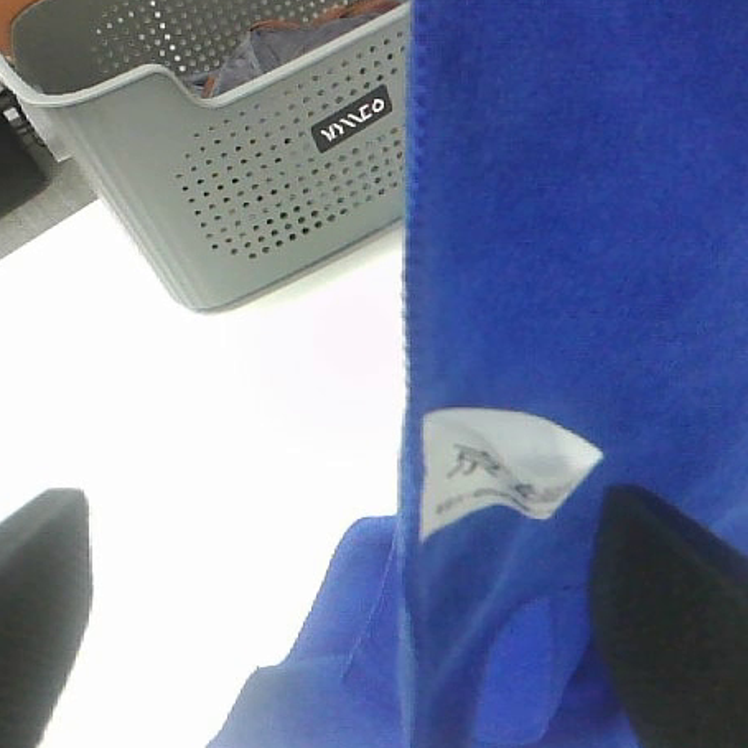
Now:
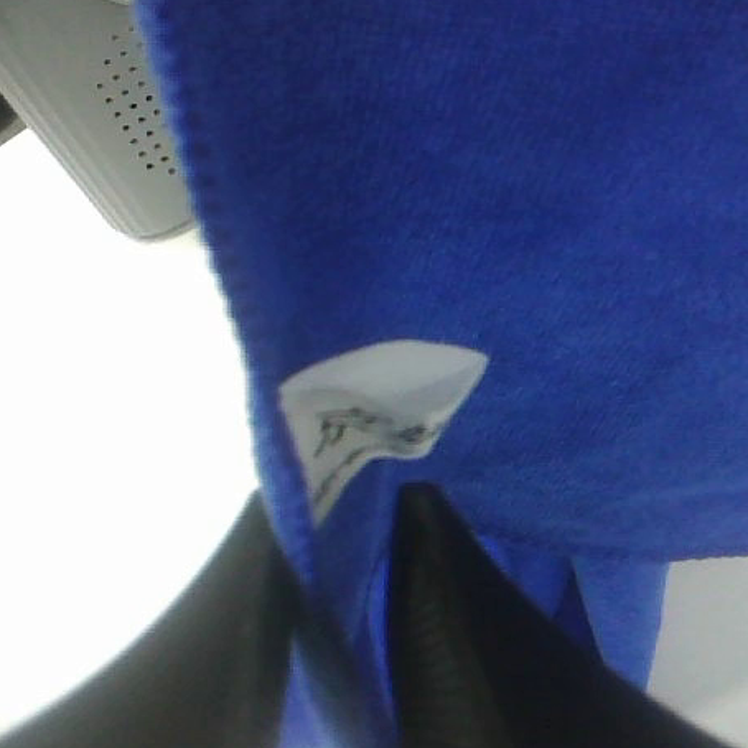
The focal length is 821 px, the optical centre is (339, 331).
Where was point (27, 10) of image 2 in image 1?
[123, 110]
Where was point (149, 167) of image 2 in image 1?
[214, 247]
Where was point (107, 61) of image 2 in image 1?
[188, 155]
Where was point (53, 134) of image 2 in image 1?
[131, 214]
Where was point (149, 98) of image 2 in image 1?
[220, 187]
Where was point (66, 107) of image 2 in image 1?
[146, 193]
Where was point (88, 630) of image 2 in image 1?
[148, 673]
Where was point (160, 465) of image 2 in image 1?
[217, 521]
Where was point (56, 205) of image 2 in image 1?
[119, 275]
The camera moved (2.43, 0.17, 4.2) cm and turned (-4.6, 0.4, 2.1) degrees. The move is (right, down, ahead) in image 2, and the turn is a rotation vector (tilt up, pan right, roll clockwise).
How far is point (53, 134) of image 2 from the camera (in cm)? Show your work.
Match in image 1: (131, 214)
Lens distortion: small
With the camera's turn undone = (131, 214) rotated by (4.6, -0.4, -2.1) degrees = (116, 154)
Disparity in x = 116 - 53 = 63 px
Pixels from centre = 116 - 339 = -223 px
Depth = (focal length · move right - pixels from centre · move ahead) / disparity = (821 · 2.43 - (-223) · 4.2) / 63 = (1995.03 - (-936.6)) / 63 = 2931.63 / 63 = 46.5 cm
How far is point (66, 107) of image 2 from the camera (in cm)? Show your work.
Match in image 1: (146, 193)
Lens distortion: small
With the camera's turn undone = (146, 193) rotated by (4.6, -0.4, -2.1) degrees = (130, 131)
Disparity in x = 130 - 66 = 64 px
Pixels from centre = 130 - 339 = -209 px
Depth = (focal length · move right - pixels from centre · move ahead) / disparity = (821 · 2.43 - (-209) · 4.2) / 64 = (1995.03 - (-877.8)) / 64 = 2872.83 / 64 = 44.9 cm
